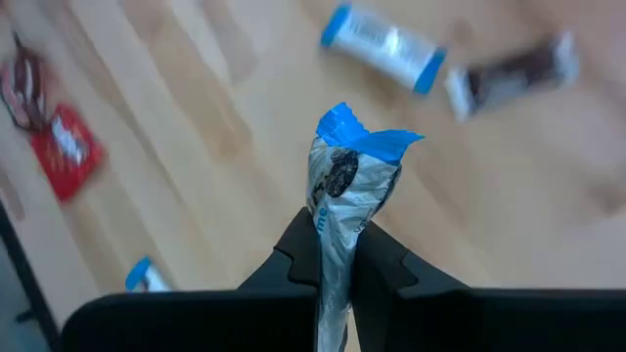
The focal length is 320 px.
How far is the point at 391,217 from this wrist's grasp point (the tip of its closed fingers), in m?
0.138

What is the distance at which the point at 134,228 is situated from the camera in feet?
0.967

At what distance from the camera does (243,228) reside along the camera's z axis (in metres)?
0.267

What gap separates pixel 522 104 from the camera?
21.8 cm

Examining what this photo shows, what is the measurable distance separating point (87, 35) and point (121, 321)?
385 millimetres

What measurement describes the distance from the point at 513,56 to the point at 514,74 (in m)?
0.013

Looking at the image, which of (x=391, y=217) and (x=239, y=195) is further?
(x=239, y=195)

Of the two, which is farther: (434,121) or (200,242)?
(200,242)

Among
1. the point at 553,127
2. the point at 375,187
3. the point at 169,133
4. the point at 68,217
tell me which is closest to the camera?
the point at 375,187

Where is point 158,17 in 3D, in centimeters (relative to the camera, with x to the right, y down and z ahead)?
(-14.4, -14.8, 29.9)

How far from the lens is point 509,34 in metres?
0.222

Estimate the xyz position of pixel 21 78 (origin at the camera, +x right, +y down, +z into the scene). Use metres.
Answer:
(-0.311, -0.102, 0.338)

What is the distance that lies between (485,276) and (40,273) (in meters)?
0.411

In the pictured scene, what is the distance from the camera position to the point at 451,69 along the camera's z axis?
230 millimetres

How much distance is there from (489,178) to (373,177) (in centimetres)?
17.1

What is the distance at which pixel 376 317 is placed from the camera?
0.223 feet

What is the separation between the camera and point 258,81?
26.9 cm

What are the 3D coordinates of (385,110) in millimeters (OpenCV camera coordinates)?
(57, -47, 241)

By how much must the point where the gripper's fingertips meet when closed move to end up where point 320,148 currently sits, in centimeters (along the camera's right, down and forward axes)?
(-0.8, -2.6, -1.7)

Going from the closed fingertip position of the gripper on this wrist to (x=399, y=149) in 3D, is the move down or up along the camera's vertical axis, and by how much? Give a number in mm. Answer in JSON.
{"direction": "up", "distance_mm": 25}

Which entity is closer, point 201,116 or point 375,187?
point 375,187

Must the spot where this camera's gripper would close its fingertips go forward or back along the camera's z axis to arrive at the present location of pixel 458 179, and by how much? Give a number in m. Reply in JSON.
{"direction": "forward", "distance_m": 0.117}

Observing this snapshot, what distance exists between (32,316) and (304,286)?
15.82 inches

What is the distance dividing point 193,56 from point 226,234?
16.2 centimetres

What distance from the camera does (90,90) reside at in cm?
31.6

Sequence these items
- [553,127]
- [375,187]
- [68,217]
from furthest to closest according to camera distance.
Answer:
[68,217], [553,127], [375,187]

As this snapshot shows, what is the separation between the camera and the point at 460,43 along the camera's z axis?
9.04 inches
